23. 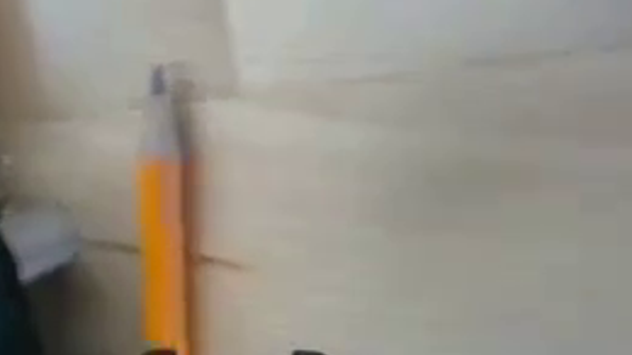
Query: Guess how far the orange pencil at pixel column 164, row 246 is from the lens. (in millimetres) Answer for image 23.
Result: 130 mm
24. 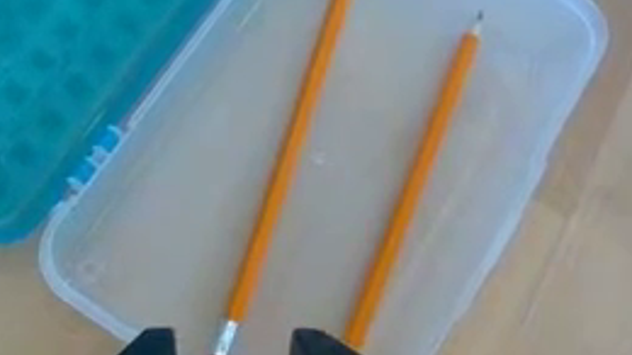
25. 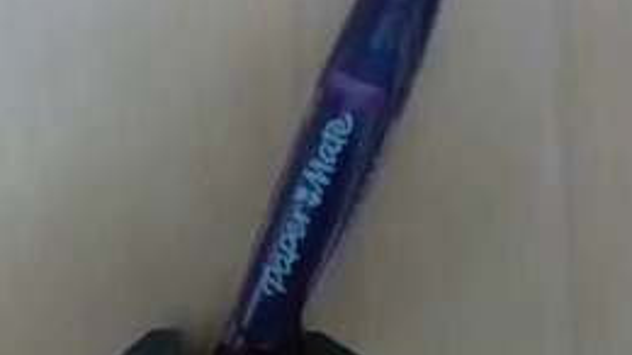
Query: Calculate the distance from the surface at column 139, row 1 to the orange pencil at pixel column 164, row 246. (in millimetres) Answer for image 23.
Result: 40 mm
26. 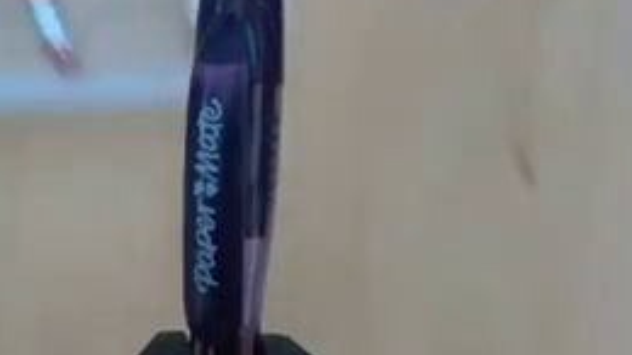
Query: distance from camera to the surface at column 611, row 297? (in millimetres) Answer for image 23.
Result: 110 mm
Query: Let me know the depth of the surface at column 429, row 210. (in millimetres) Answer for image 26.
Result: 217 mm
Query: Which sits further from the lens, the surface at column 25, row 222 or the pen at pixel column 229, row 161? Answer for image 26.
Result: The surface at column 25, row 222
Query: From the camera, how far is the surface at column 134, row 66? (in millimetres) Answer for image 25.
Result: 99 mm
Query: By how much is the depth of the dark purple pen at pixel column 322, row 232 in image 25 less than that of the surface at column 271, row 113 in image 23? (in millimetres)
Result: 25 mm
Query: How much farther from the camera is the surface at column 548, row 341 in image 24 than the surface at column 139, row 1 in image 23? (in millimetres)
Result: 208 mm
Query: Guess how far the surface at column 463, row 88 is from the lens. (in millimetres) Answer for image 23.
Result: 111 mm
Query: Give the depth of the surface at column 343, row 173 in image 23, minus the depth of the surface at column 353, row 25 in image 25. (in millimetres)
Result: 22 mm
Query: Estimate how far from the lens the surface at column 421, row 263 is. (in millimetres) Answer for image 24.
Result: 324 mm
